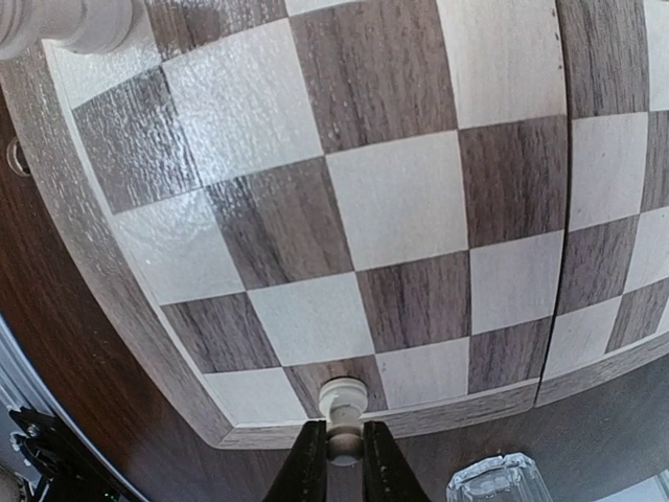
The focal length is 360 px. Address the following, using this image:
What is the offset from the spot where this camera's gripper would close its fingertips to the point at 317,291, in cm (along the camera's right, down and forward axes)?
(-0.8, -4.3, 0.0)

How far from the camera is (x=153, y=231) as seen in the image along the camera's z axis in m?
0.084

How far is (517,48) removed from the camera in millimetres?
61

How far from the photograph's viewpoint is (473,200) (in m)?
0.079

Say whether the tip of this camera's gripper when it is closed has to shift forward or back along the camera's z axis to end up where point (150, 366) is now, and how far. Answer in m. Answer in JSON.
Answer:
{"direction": "forward", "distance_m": 0.019}

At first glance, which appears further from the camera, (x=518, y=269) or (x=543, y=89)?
(x=518, y=269)

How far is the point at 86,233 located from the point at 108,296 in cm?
2.2

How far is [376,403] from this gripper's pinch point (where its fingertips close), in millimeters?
26

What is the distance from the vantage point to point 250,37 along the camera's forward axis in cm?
6.2

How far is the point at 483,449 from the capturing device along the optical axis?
0.185 metres

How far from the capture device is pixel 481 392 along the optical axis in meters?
0.114

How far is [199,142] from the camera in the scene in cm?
7.3

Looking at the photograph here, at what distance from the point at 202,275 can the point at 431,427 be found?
0.102m

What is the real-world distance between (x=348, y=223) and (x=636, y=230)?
0.289ft

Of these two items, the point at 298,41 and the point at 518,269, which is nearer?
the point at 298,41

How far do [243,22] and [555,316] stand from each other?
0.383ft

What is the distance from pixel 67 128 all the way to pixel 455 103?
0.311 ft

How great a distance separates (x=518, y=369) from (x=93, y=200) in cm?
14.4

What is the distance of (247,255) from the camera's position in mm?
87

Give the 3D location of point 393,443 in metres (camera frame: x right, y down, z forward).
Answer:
(0.013, 0.048, 0.077)

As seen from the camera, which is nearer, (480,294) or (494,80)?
(494,80)

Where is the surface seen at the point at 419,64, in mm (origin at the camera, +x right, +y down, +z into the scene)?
(16, -37, 64)

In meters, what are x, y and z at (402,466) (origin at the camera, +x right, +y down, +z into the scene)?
(0.014, 0.048, 0.067)

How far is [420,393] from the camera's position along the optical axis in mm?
113

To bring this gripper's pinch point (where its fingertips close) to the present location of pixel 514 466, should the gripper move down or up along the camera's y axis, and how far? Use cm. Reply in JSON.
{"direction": "down", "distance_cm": 8.9}
